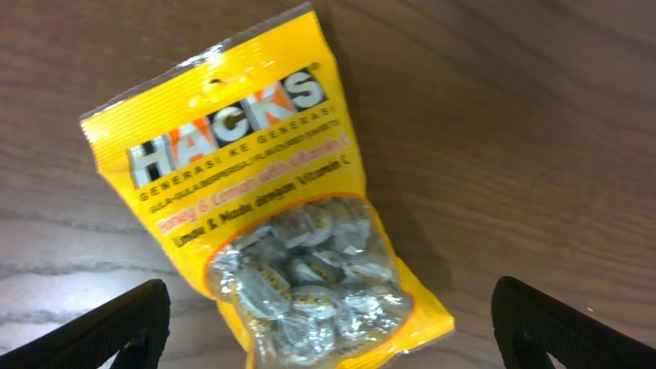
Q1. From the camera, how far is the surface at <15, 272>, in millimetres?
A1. Around 152mm.

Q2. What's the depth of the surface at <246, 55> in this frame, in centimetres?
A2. I'd say 14.4cm.

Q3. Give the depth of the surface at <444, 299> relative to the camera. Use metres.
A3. That's 0.182m.

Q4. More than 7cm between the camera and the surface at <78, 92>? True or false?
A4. true

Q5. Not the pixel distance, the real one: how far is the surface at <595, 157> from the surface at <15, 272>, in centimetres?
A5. The distance is about 30.4cm.

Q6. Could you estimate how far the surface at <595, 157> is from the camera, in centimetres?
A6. About 18.8cm.

